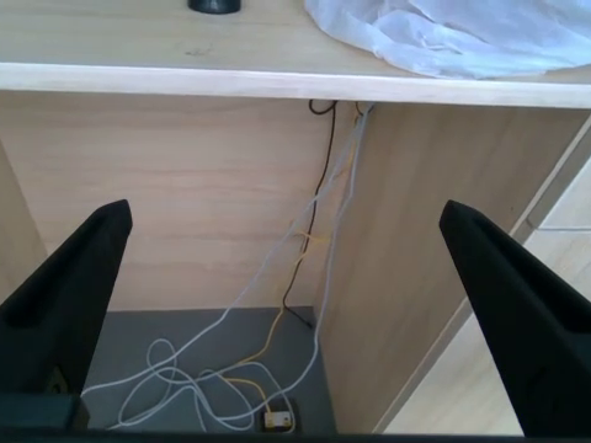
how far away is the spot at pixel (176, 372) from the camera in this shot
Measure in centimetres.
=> 109.6
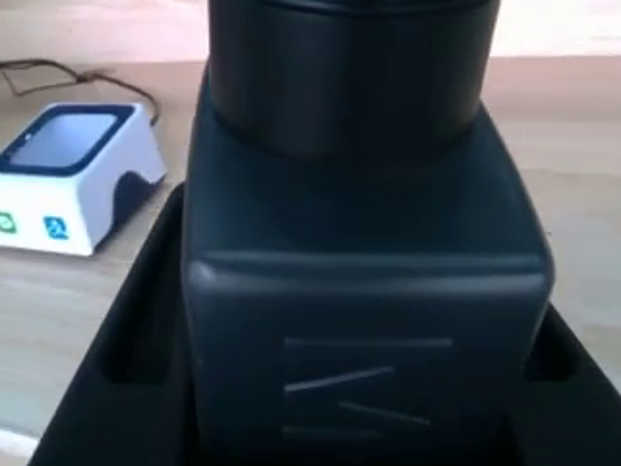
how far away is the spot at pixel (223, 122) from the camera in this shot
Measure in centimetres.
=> 7.8
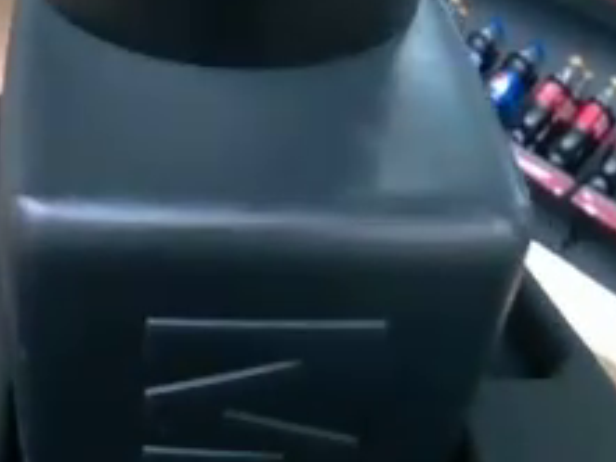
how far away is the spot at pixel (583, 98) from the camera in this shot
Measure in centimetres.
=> 205.2
